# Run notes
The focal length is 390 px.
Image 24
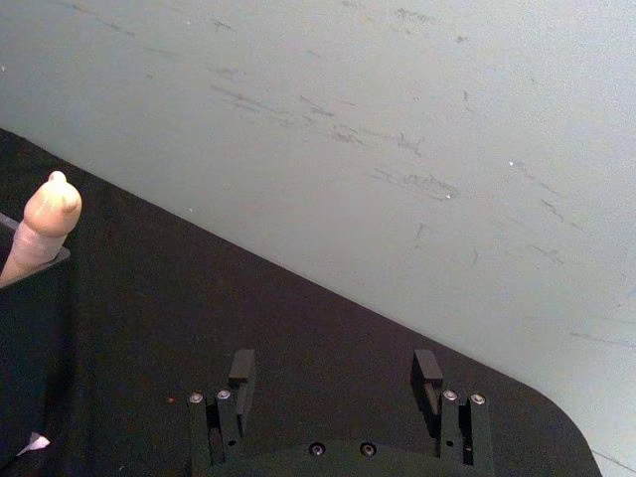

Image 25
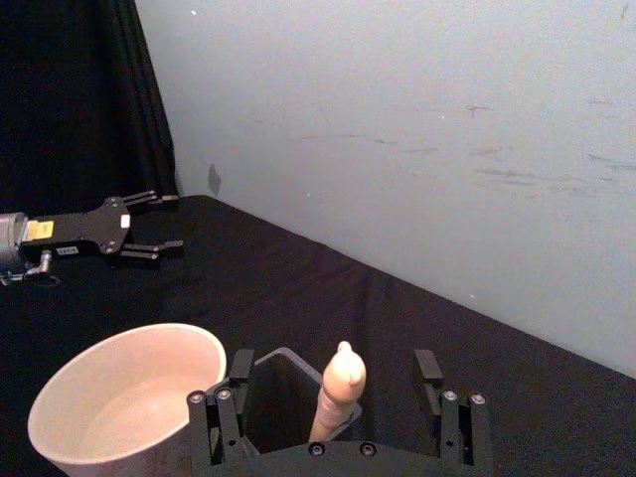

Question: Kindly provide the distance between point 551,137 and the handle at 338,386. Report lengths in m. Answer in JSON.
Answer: {"estimate_m": 0.296}

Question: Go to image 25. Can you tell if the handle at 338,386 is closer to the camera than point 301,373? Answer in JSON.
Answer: {"estimate": true}

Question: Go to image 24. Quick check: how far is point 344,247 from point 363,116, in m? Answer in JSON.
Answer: {"estimate_m": 0.140}

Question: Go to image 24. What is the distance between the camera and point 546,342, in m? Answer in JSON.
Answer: {"estimate_m": 0.404}

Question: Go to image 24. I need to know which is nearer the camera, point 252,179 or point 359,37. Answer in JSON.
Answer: {"estimate": "point 359,37"}

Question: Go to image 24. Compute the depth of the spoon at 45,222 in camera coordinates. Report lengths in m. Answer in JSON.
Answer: {"estimate_m": 0.139}

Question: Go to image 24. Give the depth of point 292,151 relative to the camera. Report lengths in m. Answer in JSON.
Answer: {"estimate_m": 0.411}

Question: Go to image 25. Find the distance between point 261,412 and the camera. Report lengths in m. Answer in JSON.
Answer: {"estimate_m": 0.234}

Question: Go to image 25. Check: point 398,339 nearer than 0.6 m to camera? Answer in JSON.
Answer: {"estimate": true}

